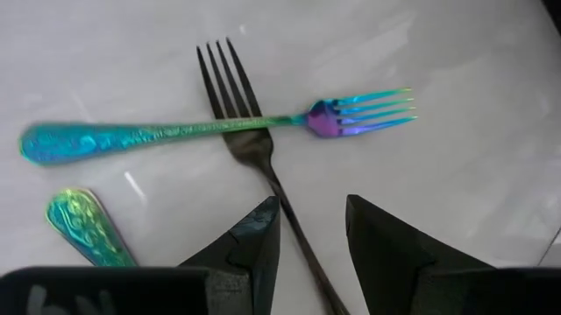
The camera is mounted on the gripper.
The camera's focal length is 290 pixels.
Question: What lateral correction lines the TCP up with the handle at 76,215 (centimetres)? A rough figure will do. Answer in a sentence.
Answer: The lateral offset of the handle at 76,215 from the gripper fingertips is 10 cm to the left.

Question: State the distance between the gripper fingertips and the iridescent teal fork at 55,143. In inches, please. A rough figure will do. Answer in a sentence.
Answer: Measured from the fingertips, the iridescent teal fork at 55,143 is 5 in away.

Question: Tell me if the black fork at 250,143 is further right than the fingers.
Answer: no

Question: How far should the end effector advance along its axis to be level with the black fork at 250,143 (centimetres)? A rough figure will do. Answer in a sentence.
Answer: In the pointing direction, the distance still to close between the jaws and the black fork at 250,143 is 6 cm.

